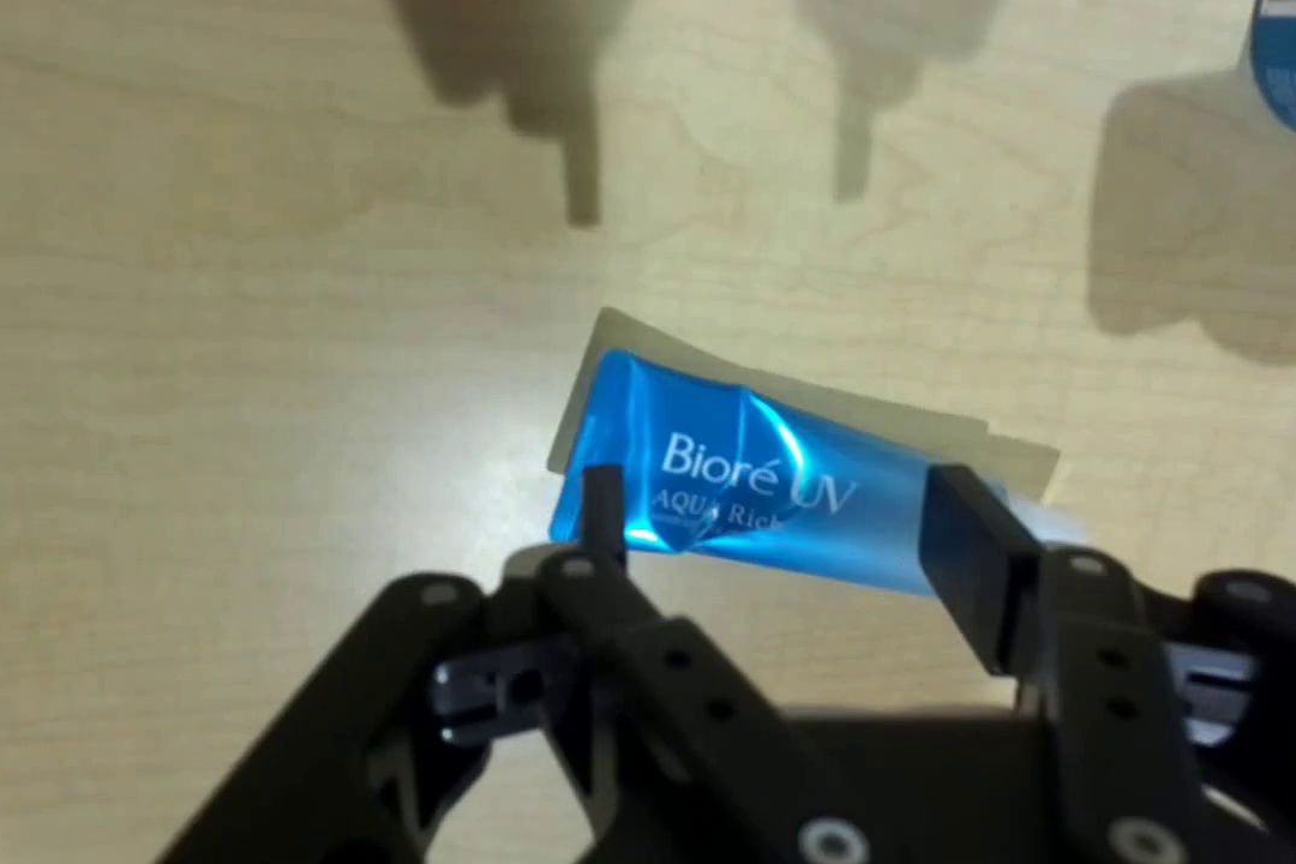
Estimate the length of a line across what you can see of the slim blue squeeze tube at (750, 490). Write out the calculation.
Actual size ≈ 4.5 cm
Edge pixels: (740, 560), (764, 397)
Size in pixels = √((764 - 740)² + (560 - 397)²) = 165 px
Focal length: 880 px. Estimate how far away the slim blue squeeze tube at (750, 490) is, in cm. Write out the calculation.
Distance from the camera = focal length × actual size / size in pixels = 880 × 4.5 / 165 = 24.0 cm
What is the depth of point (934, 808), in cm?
8.4
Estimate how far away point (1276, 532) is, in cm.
28.7
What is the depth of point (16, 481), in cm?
22.9
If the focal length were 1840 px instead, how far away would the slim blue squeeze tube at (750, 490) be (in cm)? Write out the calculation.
Distance from the camera = focal length × actual size / size in pixels = 1840 × 4.5 / 165 = 50.2 cm
